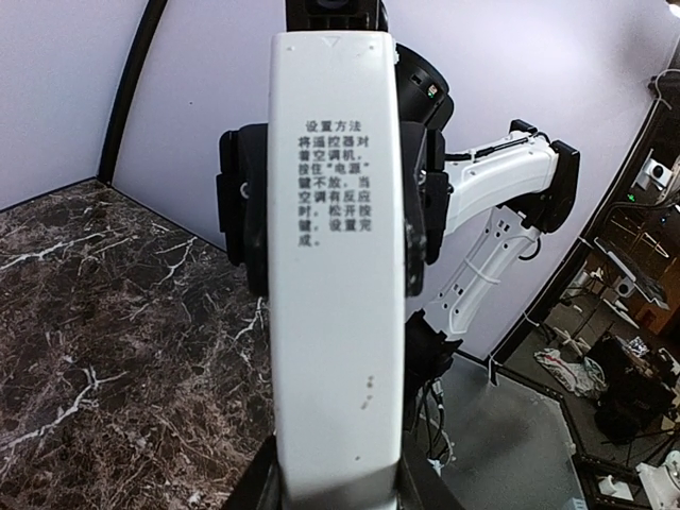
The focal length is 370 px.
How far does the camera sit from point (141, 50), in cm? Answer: 63.6
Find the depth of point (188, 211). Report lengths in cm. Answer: 77.4
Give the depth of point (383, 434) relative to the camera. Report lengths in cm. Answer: 7.5
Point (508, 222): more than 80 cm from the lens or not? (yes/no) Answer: No
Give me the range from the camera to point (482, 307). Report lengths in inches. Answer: 28.6
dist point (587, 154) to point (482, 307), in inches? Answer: 15.2
